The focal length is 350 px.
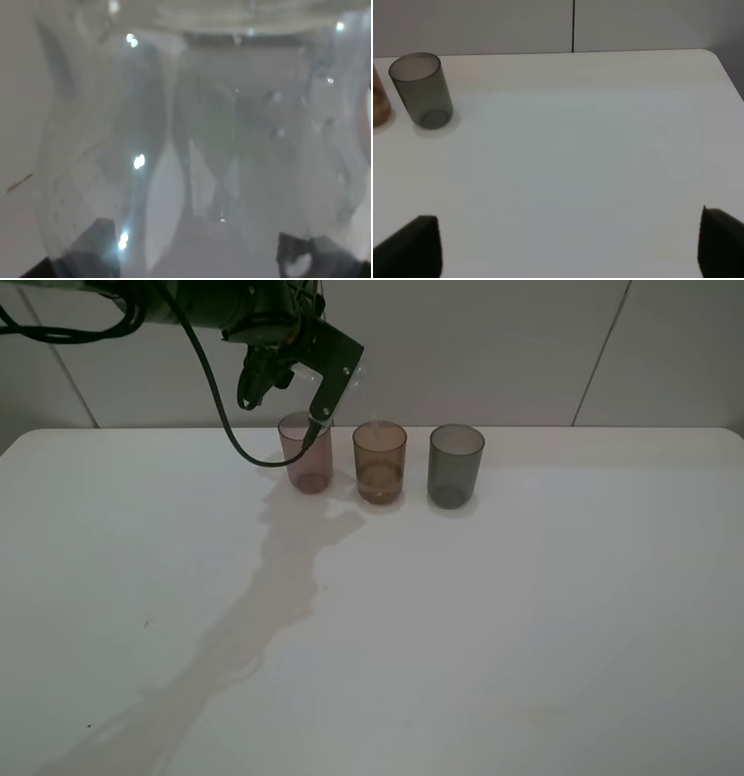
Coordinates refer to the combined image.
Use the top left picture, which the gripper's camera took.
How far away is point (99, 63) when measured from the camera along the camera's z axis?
260mm

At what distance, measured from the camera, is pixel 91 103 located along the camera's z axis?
25.5 centimetres

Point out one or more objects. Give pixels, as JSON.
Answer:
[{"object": "clear bottle", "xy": [191, 144]}]
